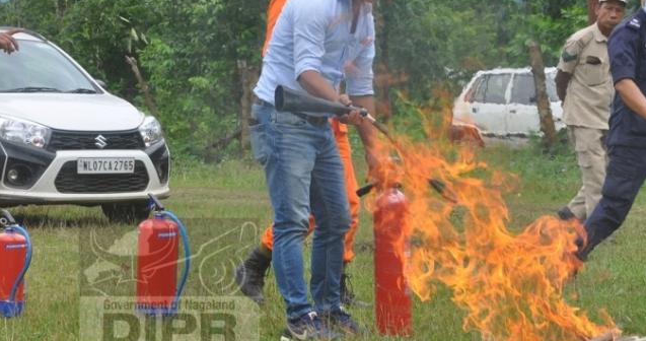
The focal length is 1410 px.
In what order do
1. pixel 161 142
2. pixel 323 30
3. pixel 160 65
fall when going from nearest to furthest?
pixel 323 30 → pixel 161 142 → pixel 160 65

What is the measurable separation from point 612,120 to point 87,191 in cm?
503

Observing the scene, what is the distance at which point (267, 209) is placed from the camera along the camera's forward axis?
565 inches

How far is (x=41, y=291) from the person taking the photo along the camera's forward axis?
828cm

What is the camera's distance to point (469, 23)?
37899mm

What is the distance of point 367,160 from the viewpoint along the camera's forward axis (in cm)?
723

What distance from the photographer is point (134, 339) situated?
6.82m

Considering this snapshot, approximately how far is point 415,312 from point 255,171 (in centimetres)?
1185

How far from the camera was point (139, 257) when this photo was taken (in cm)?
714

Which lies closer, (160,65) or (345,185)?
(345,185)

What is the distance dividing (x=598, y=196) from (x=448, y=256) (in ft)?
12.7

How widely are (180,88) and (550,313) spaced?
58.8 ft

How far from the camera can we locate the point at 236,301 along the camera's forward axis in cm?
769

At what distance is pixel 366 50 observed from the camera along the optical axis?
23.9 ft

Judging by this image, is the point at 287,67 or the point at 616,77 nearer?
the point at 287,67

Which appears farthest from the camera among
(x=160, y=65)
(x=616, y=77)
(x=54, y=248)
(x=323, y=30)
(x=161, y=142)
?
(x=160, y=65)

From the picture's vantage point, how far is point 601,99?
417 inches

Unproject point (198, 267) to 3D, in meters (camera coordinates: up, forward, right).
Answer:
(-0.56, 8.21, -0.72)

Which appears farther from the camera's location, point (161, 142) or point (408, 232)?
point (161, 142)

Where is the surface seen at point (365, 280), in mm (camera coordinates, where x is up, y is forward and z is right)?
(-699, 9055, 270)

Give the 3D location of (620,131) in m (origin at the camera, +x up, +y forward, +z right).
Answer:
(0.24, 8.62, 1.79)

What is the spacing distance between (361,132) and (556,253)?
3.91 ft

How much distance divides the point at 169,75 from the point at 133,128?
1152cm
